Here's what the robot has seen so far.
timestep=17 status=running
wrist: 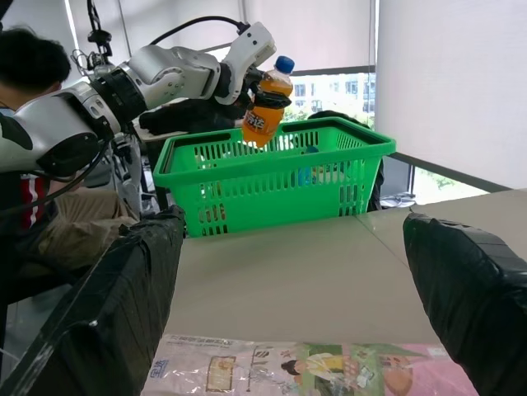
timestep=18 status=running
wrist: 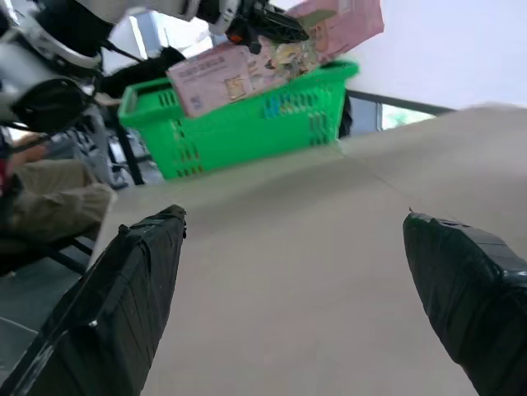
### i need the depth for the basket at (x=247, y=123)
About 537 millimetres

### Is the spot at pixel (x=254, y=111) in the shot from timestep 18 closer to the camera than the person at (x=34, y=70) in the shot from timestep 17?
Yes

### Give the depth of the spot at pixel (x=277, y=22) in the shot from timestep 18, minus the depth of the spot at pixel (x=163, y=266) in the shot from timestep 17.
277 millimetres

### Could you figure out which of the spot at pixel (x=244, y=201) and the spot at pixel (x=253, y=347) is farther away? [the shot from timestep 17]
The spot at pixel (x=244, y=201)

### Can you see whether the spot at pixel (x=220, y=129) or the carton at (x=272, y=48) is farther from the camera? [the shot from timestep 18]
The spot at pixel (x=220, y=129)

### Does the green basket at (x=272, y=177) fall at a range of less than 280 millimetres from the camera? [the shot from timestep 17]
No

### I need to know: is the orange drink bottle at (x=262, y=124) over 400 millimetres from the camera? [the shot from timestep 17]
Yes

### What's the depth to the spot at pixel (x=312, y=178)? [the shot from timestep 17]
About 529 millimetres

